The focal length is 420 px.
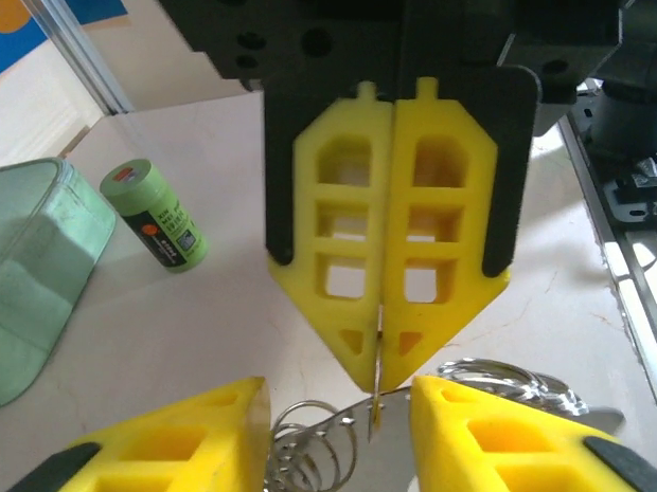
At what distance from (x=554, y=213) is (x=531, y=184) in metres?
0.040

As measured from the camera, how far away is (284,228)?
0.276 ft

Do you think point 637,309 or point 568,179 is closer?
point 637,309

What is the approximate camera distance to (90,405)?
340 mm

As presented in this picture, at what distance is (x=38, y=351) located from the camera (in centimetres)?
37.3

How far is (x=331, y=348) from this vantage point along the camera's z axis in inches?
3.50

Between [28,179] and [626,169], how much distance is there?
58.6 cm

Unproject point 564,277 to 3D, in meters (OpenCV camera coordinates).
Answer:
(0.178, 0.024, 0.311)

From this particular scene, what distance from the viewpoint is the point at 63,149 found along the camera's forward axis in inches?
27.93

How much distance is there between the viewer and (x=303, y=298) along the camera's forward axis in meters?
0.087

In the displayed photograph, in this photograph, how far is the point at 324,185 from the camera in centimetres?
8.1

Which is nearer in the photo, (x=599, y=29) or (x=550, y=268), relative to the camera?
(x=599, y=29)

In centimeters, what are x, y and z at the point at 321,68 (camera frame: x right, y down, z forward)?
(-0.1, -3.4, 7.9)

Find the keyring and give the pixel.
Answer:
(311, 448)

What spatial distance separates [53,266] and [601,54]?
454 millimetres

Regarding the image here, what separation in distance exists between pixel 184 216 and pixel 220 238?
2.05 inches

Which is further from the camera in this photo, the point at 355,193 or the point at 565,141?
the point at 565,141

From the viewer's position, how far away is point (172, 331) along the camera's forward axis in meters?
0.370
